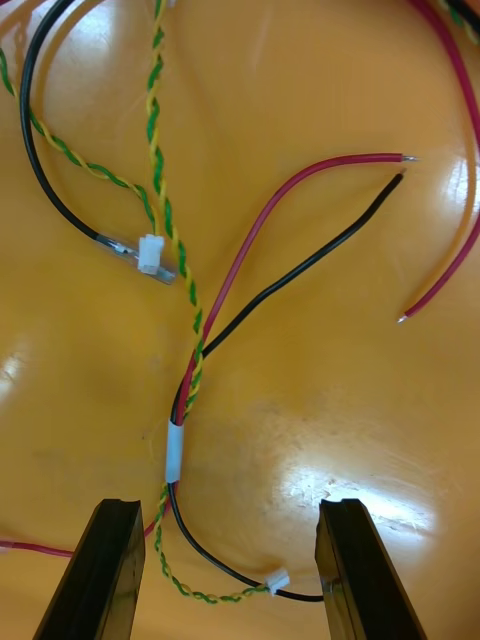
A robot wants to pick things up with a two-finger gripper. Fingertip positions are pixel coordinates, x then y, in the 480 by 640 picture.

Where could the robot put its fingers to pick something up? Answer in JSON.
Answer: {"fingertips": [[109, 271], [211, 242]]}

